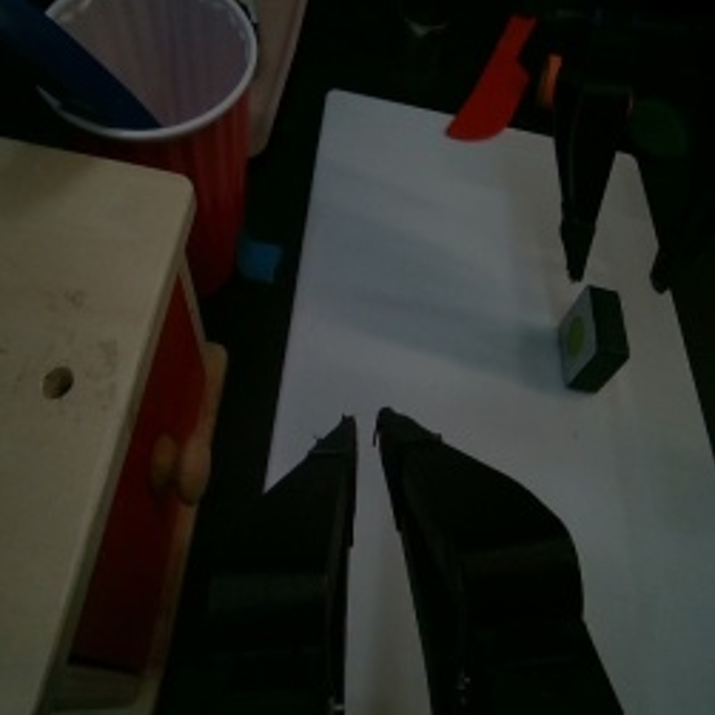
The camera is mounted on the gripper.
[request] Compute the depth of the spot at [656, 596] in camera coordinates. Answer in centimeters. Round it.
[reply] 23 centimeters
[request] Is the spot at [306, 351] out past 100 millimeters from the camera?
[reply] yes
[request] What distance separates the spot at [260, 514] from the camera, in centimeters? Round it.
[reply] 9 centimeters
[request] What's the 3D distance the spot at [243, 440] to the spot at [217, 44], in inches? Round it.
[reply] 6 inches
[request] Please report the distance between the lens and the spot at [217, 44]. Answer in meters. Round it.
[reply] 0.23 meters
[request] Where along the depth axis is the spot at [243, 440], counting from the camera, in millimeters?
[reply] 238 millimeters
